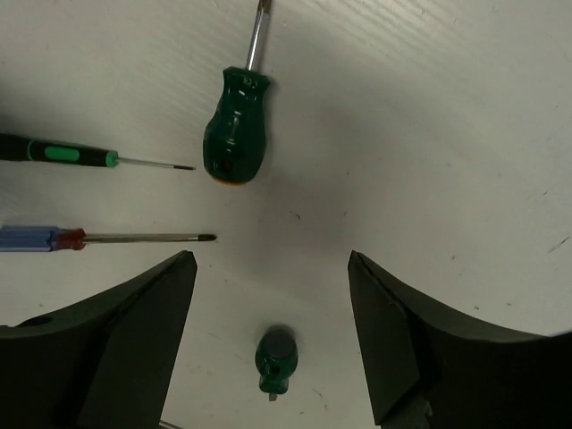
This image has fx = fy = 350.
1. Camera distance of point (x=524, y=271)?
24 centimetres
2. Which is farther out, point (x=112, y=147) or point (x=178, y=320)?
Point (x=112, y=147)
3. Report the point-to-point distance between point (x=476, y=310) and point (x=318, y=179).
16 centimetres
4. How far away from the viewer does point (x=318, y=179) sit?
22 centimetres
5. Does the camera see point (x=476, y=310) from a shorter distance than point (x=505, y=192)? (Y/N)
N
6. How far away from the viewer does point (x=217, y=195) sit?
23 centimetres
